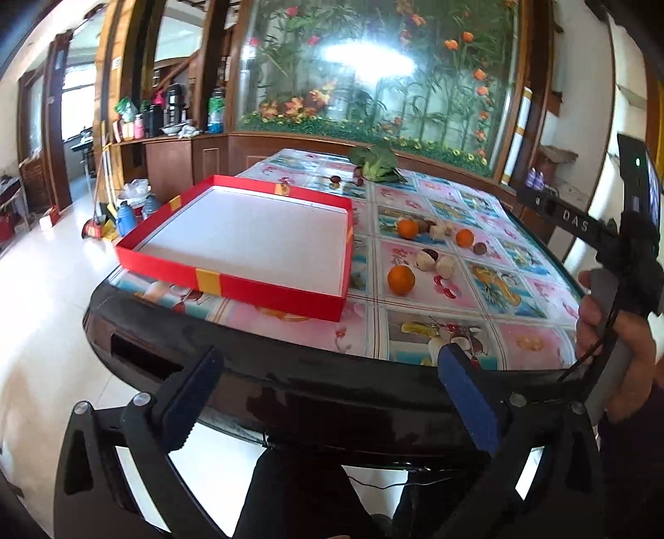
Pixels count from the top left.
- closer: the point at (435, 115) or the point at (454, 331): point at (454, 331)
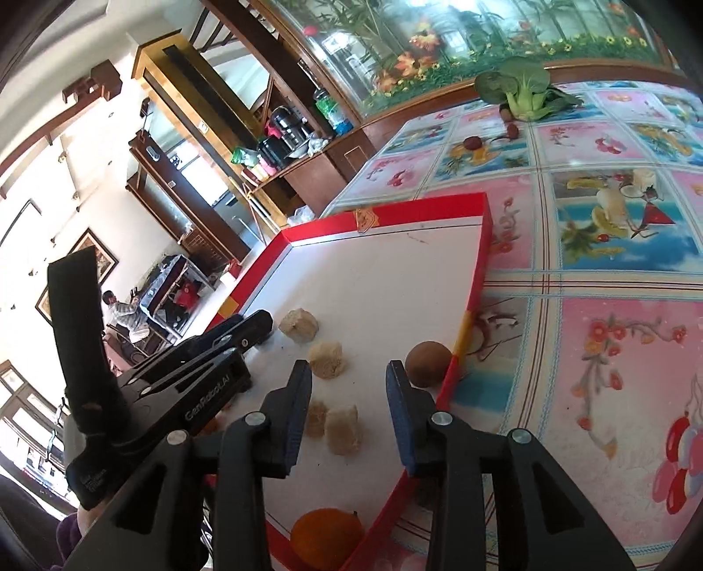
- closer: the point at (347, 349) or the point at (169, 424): point at (169, 424)
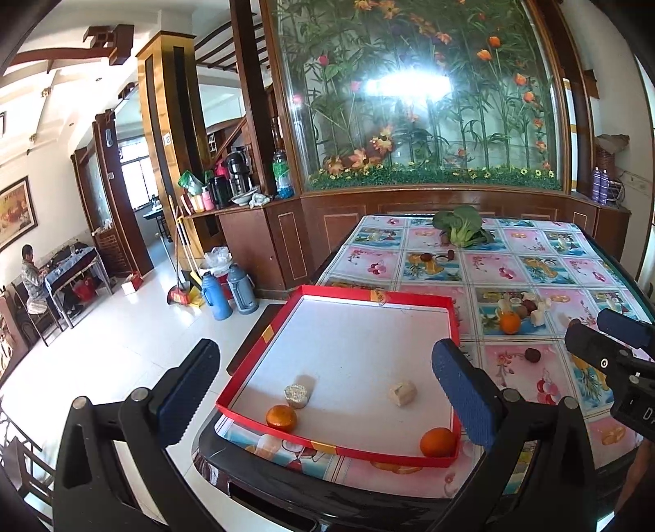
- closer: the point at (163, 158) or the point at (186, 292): point at (163, 158)
